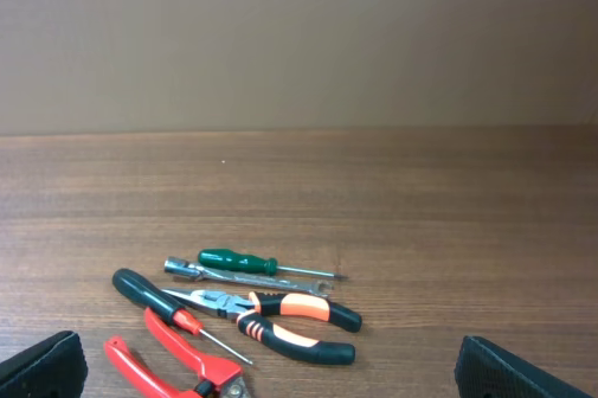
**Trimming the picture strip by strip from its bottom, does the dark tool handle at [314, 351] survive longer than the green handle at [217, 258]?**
no

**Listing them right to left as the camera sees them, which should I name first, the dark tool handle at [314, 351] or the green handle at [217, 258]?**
the dark tool handle

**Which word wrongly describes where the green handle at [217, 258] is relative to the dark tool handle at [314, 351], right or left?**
right

